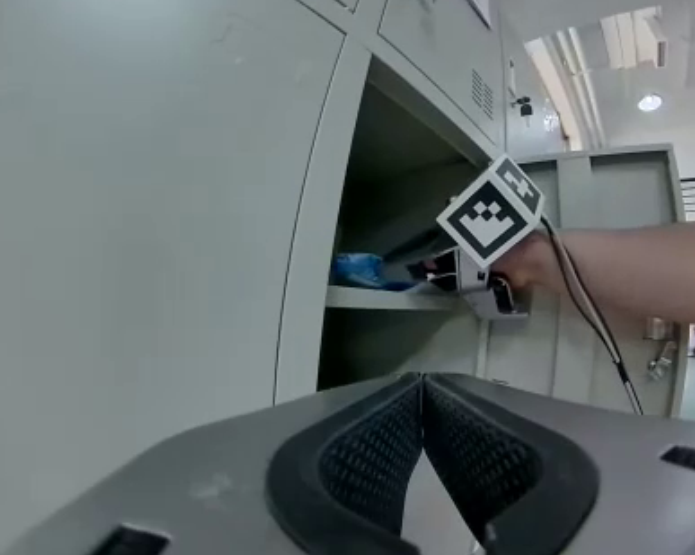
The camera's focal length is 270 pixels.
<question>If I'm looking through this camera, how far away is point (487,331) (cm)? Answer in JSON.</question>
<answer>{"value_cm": 33.2}</answer>
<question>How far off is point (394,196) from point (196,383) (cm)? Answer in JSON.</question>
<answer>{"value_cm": 48.0}</answer>
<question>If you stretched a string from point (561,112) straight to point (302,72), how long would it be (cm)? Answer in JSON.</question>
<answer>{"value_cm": 616.5}</answer>
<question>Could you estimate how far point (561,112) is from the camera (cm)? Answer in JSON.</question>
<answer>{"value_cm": 360.5}</answer>
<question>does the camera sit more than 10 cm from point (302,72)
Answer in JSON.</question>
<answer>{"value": true}</answer>
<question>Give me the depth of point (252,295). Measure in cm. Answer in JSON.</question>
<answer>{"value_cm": 16.2}</answer>
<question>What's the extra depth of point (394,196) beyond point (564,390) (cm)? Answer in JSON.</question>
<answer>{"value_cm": 28.3}</answer>
